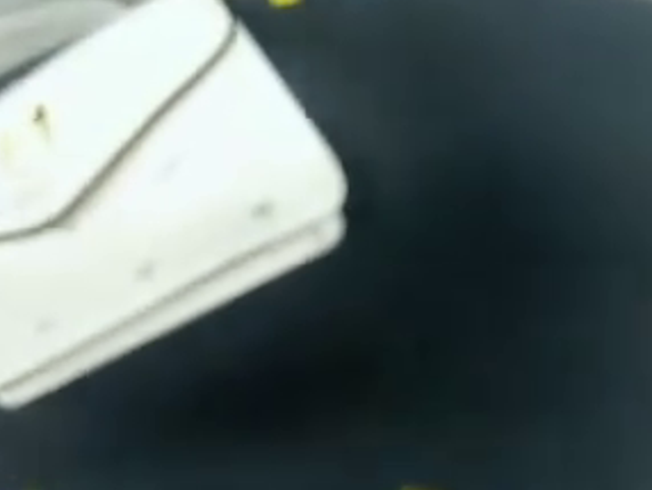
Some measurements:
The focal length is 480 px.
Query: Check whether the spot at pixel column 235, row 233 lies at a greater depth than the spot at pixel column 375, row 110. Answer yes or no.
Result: no
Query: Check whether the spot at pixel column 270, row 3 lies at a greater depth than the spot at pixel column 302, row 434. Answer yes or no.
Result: yes
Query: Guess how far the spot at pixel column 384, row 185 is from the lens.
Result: 8.9 inches
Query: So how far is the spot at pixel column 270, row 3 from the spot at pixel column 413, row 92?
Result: 3.5 inches
